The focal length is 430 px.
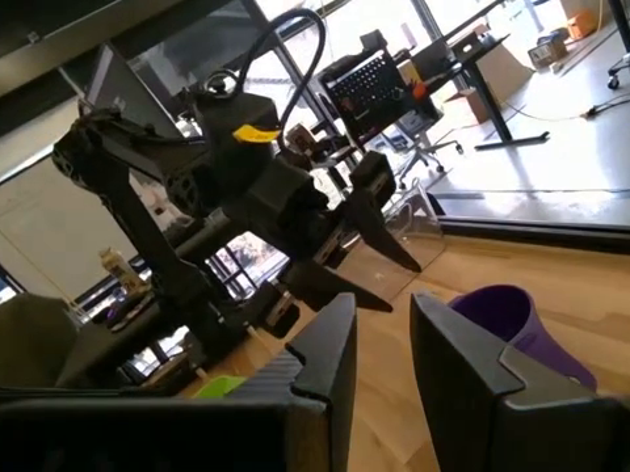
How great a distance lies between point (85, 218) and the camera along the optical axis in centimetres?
314.0

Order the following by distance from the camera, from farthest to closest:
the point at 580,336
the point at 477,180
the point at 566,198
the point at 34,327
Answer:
the point at 477,180 → the point at 566,198 → the point at 34,327 → the point at 580,336

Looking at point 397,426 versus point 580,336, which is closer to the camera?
point 580,336

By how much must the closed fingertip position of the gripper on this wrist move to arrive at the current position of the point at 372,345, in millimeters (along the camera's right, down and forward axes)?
(51, 113, 400)

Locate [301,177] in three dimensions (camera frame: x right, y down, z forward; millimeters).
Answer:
(-10, -46, 335)

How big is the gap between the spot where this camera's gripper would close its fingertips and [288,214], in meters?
0.248

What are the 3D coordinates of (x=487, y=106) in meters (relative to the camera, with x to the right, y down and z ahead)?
(1.323, -0.990, 3.153)

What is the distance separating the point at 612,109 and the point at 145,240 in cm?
302.9

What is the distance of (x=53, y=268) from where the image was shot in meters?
3.091

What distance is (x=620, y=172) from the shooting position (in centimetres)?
197.2

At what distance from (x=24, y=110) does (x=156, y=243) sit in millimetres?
3252

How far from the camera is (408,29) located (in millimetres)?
3714

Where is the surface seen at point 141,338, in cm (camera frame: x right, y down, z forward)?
(-42.6, 25.4, 107.9)

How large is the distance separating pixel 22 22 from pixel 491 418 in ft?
13.248

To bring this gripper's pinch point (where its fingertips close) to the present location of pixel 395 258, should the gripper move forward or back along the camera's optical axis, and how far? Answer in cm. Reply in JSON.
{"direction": "forward", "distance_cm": 24.2}

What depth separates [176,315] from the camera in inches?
28.02

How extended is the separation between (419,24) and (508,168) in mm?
1732

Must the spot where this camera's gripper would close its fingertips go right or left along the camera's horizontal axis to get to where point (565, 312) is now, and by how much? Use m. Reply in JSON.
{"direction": "right", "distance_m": 0.205}

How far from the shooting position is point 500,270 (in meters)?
0.474

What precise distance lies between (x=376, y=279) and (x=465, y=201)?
7.808 ft

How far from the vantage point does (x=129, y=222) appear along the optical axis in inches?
25.02

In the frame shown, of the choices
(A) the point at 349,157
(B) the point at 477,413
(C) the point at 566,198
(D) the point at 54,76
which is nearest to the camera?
(B) the point at 477,413

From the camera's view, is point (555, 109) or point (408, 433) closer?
point (408, 433)

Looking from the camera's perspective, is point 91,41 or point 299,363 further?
point 91,41

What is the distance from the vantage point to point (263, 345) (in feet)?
2.265

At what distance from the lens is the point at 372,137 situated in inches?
100.28

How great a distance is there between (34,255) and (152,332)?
98.33 inches
